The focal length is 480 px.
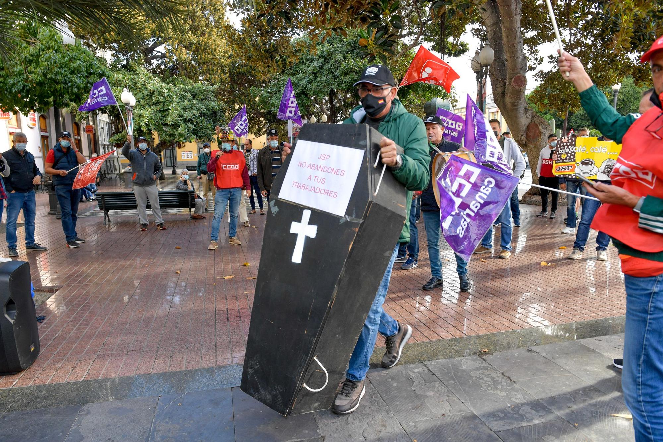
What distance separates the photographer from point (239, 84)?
32000 mm

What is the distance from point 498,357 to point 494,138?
182 centimetres

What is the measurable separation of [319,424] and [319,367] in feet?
1.57

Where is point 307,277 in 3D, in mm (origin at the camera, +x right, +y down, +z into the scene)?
(-124, 297, 2492)

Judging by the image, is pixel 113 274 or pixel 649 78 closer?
pixel 113 274

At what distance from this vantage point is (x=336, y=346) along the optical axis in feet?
8.54

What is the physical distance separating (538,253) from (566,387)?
4.65 meters

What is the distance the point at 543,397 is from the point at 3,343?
12.4ft

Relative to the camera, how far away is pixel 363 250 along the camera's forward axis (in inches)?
96.3

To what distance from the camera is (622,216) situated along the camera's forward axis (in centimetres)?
209

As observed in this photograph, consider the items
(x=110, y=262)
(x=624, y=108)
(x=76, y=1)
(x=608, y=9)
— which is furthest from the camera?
(x=624, y=108)

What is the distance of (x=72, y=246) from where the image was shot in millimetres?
8547

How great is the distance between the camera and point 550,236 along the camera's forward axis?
889cm

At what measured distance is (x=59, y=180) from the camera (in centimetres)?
845

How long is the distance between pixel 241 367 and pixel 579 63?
2.94 meters

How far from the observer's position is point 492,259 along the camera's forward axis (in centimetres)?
713

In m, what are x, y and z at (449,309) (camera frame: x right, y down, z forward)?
(1.22, 0.91, 4.91)

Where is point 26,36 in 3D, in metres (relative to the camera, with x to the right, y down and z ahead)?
(-4.86, -2.95, 7.62)

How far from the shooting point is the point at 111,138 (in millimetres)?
27391

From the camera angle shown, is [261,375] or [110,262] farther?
[110,262]

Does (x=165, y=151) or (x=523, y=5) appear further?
(x=165, y=151)

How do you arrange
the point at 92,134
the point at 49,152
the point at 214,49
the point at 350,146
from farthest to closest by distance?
the point at 92,134 → the point at 214,49 → the point at 49,152 → the point at 350,146

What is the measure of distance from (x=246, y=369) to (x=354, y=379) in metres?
0.69
